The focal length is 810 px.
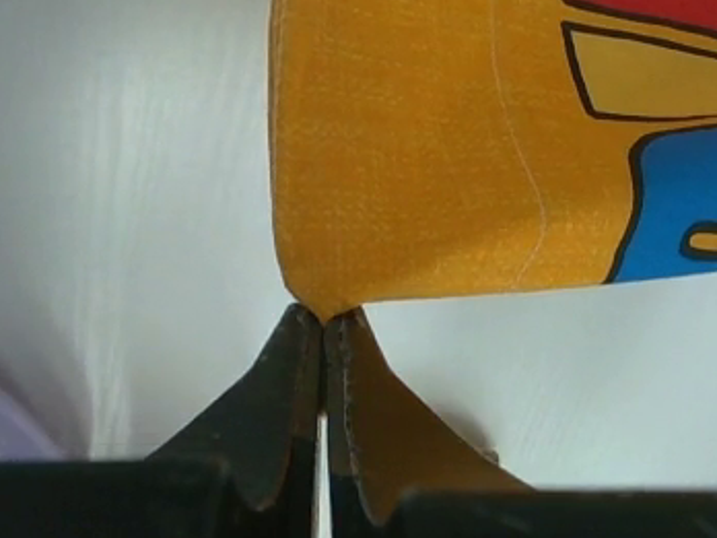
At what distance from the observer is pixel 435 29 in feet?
0.617

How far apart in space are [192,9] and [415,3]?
6.5 centimetres

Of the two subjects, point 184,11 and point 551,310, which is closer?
point 184,11

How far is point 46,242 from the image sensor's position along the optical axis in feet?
0.787

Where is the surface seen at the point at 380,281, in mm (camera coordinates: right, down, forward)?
(4, 2, 159)

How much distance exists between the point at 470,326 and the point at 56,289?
14.9 centimetres

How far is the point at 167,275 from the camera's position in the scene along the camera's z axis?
10.17 inches

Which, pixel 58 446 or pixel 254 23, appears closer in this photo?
pixel 254 23

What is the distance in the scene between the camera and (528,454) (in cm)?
35.9

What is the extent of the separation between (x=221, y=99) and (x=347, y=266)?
9.7 cm

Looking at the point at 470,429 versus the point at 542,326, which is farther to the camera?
the point at 470,429

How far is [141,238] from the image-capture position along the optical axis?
0.814 ft

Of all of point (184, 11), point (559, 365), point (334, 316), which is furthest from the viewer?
point (559, 365)

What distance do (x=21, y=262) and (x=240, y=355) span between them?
8.1 cm

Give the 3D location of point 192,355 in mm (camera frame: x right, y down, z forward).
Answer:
(-58, 30, 279)

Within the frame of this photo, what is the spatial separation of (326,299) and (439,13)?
0.081 metres

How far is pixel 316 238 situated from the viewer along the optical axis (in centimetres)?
15.4

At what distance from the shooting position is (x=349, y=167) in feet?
0.542

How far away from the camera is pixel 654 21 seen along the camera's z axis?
214mm

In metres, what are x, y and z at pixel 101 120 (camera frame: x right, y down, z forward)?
(-0.073, -0.042, 0.223)

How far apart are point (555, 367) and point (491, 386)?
1.08 inches

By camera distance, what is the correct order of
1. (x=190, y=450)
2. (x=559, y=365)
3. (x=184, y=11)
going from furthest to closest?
(x=559, y=365) > (x=184, y=11) > (x=190, y=450)

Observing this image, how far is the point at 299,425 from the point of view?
9.1 centimetres
